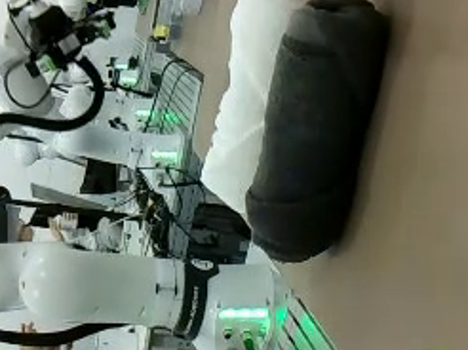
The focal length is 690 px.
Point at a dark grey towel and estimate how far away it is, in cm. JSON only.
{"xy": [333, 44], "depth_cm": 48.6}
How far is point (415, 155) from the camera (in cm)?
45.6
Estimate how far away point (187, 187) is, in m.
2.08
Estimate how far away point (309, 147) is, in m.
0.51
